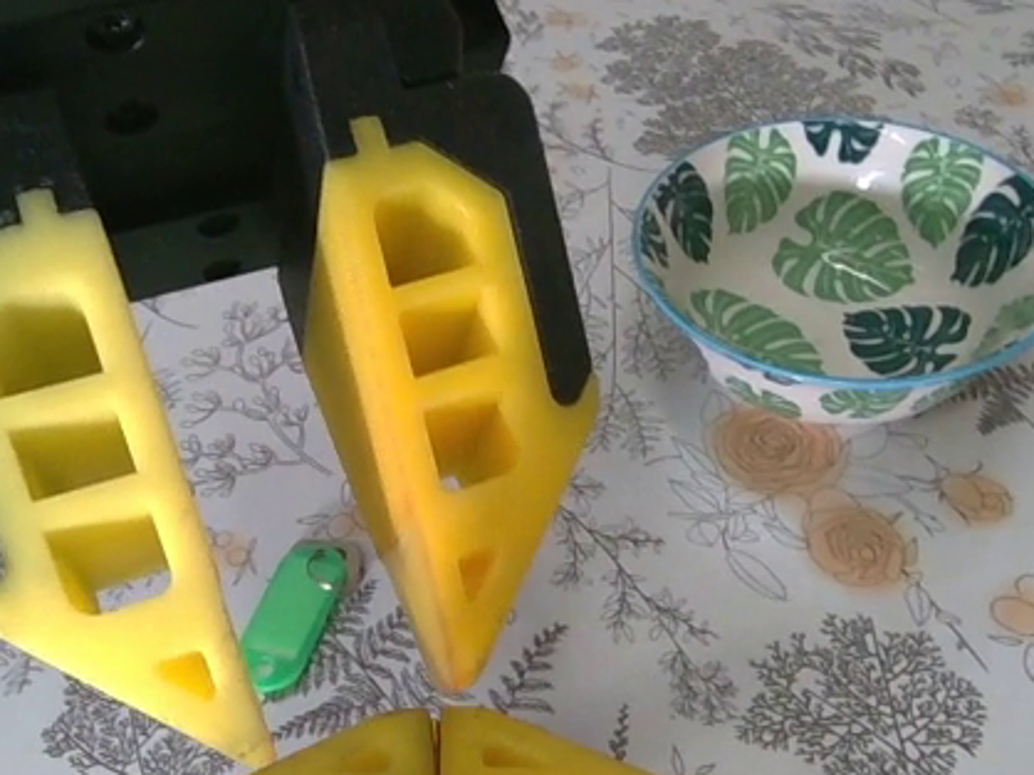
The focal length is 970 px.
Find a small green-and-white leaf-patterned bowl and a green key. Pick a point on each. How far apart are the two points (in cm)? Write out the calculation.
Small green-and-white leaf-patterned bowl: at (852, 266), depth ≈ 33.2 cm
Green key: at (285, 627), depth ≈ 27.7 cm
Offset in the image plane ≈ 21.8 cm
Depth offset = 33.2 - 27.7 = 5.5 cm
Straight-line distance = √(offset in the image plane² + depth offset²) = √(21.8² + 5.5²) = 22.5 cm
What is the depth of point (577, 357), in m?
0.12
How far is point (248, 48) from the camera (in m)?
0.12
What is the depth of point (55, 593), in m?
0.10
